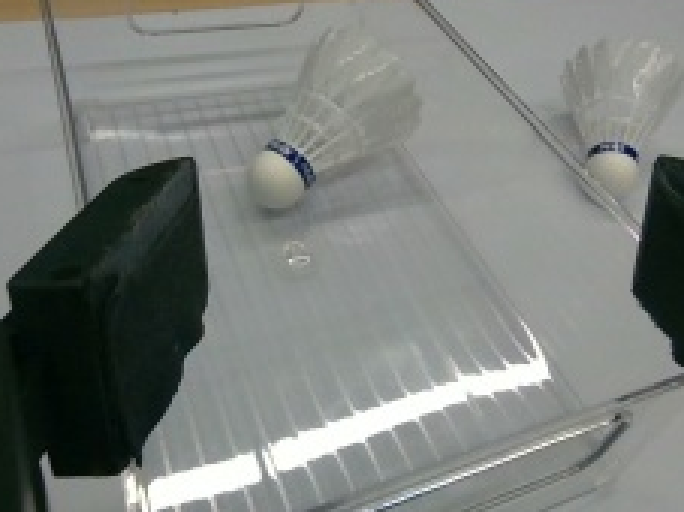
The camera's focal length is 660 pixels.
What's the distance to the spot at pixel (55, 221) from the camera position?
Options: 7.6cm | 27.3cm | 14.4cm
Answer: 27.3cm
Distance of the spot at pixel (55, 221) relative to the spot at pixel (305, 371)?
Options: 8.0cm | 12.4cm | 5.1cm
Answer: 12.4cm
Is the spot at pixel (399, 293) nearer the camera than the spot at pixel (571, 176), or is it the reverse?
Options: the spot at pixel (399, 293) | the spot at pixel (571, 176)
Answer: the spot at pixel (571, 176)
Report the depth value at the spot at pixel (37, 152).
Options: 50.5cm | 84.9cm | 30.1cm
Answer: 30.1cm
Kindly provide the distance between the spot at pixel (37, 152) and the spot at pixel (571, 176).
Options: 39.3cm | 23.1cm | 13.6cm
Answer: 23.1cm
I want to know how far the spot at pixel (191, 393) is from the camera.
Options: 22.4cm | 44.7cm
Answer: 22.4cm
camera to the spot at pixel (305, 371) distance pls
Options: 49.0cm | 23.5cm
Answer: 23.5cm
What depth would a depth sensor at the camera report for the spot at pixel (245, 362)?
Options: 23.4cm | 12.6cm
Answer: 23.4cm
